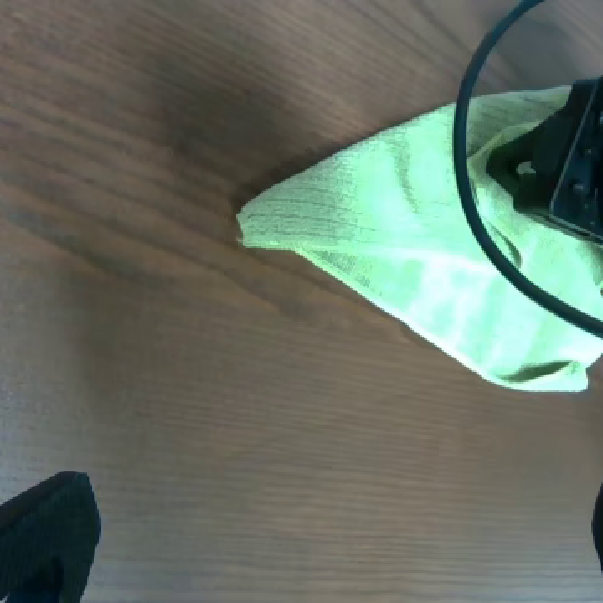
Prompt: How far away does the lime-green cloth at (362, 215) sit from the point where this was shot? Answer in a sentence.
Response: The camera is separated from the lime-green cloth by 30.4 cm.

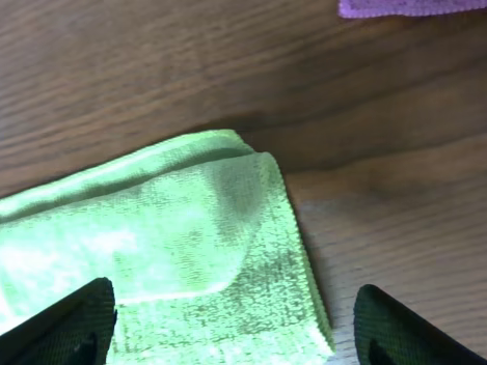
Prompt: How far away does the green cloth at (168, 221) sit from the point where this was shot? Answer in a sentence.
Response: The camera is separated from the green cloth by 16.4 cm.

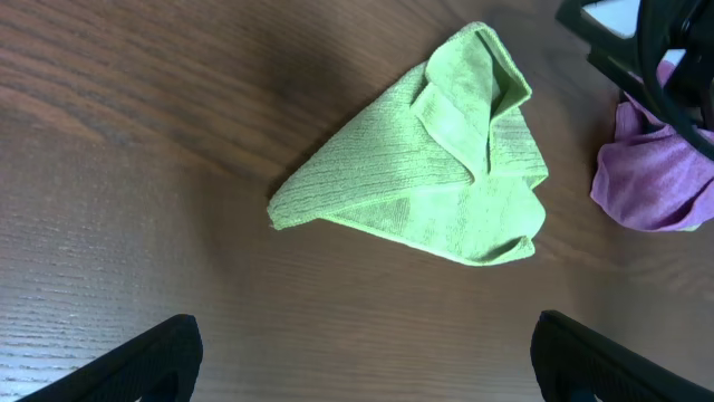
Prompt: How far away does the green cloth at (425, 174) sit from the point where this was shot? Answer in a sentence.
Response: The camera is separated from the green cloth by 31.0 cm.

